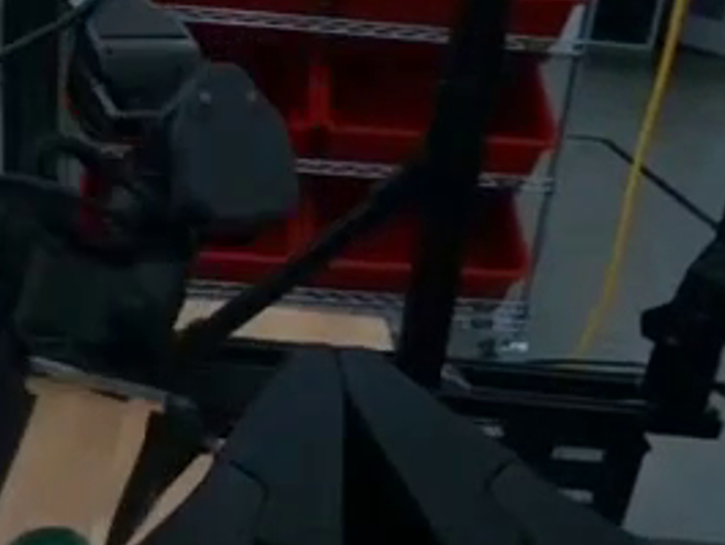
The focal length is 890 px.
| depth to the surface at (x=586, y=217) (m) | 3.62 |
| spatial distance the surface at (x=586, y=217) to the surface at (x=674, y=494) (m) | 1.68 |
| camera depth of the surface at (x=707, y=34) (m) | 6.01 |
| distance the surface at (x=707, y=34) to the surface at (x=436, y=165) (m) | 5.93 |
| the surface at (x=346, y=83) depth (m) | 2.08 |
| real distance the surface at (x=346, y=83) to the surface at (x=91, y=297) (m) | 1.75 |
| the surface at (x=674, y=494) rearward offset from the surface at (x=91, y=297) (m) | 1.72 |
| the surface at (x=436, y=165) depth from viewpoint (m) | 0.69 |
